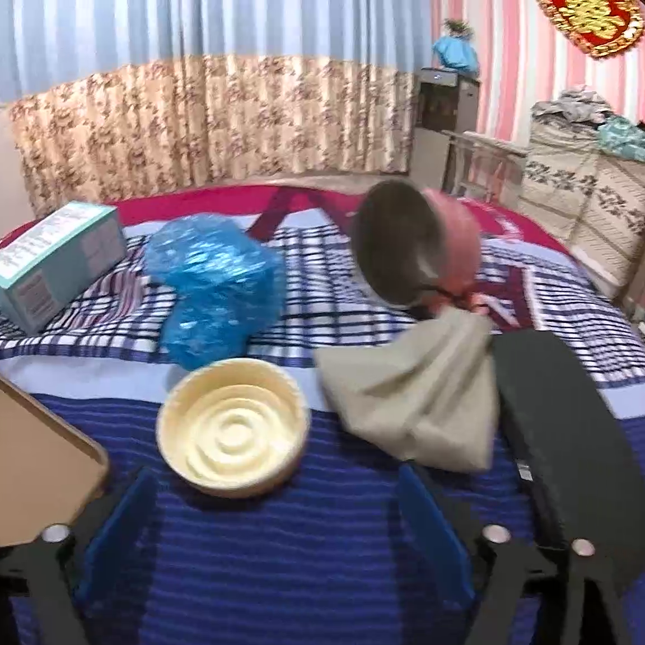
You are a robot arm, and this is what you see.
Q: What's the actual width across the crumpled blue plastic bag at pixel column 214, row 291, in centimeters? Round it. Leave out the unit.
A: 6
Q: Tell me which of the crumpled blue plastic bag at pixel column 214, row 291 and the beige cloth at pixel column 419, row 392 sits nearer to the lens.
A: beige cloth
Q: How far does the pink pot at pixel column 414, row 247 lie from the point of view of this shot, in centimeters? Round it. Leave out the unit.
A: 18
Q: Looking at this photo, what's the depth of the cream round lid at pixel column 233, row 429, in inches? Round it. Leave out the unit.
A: 6
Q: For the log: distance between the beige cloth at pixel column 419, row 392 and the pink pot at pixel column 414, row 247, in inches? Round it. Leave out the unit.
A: 4
